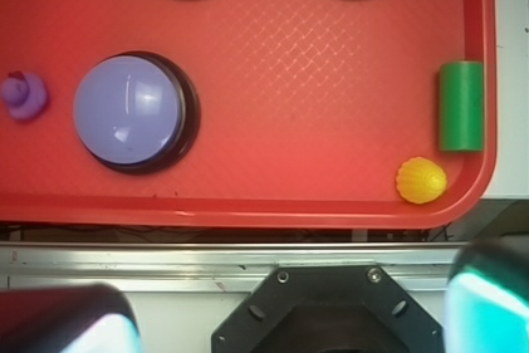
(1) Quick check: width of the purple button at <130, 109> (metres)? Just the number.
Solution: 0.073
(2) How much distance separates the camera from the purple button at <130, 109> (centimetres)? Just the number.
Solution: 26.7
